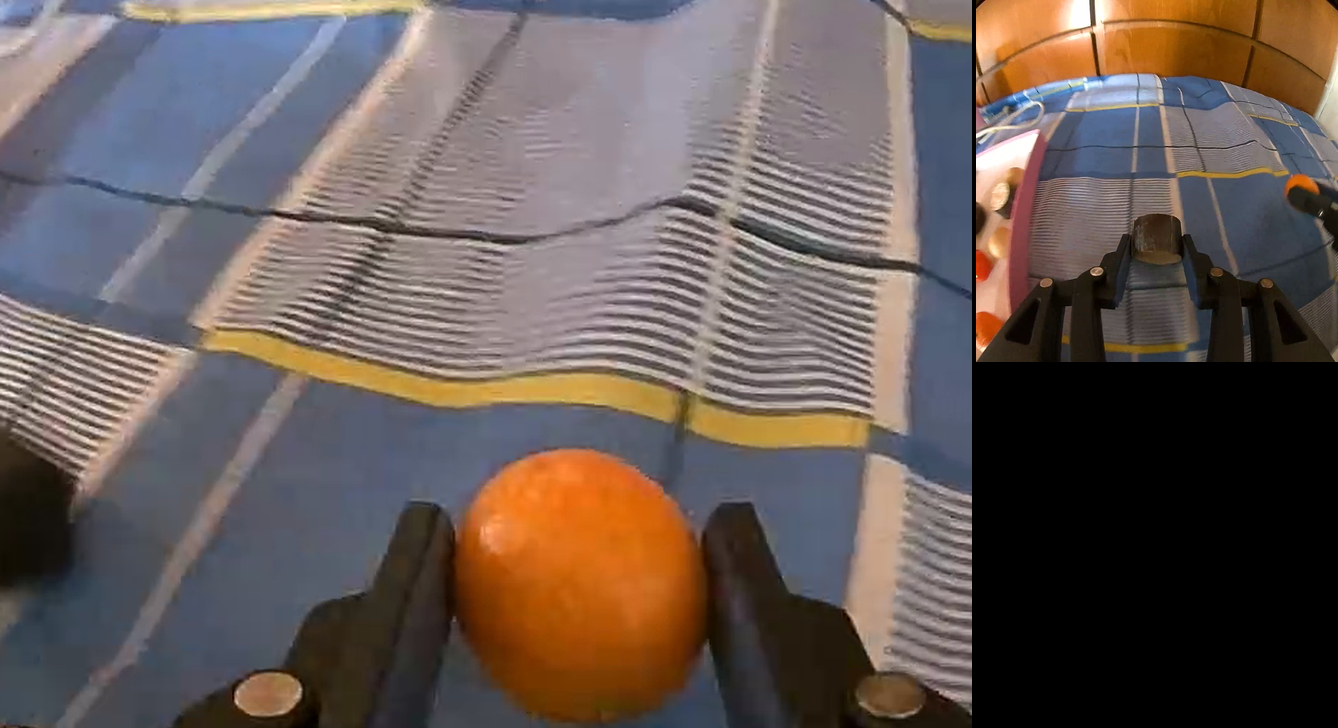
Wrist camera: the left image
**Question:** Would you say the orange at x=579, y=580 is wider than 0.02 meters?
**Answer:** yes

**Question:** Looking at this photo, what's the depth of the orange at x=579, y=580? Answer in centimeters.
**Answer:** About 9.5 centimeters.

